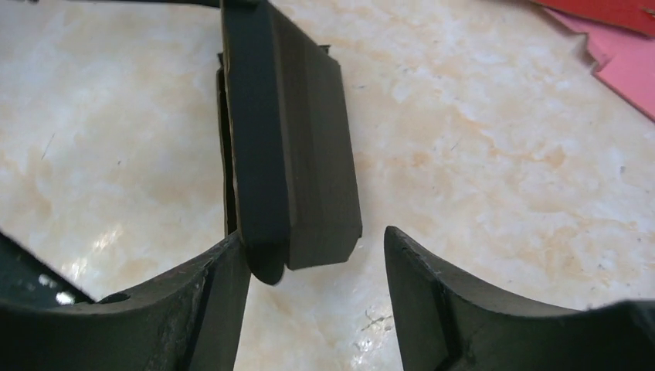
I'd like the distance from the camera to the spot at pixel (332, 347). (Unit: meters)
0.222
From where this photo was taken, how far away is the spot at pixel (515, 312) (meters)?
0.061
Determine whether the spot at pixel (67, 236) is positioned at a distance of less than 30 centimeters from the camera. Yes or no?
yes
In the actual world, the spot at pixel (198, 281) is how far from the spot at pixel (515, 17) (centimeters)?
32.9
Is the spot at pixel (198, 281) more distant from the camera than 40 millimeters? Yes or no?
yes
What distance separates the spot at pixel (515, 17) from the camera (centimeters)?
28.6
